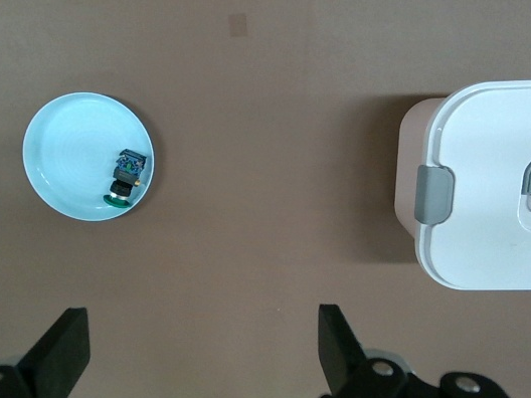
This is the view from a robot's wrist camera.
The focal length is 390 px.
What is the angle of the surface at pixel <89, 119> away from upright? 87 deg.
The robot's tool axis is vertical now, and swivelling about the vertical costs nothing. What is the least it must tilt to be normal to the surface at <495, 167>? 1 deg.
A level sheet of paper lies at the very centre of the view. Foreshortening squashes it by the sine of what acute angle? 72 deg.
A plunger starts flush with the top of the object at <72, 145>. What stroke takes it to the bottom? 14 millimeters.
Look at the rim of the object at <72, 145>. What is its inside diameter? 174 millimeters.
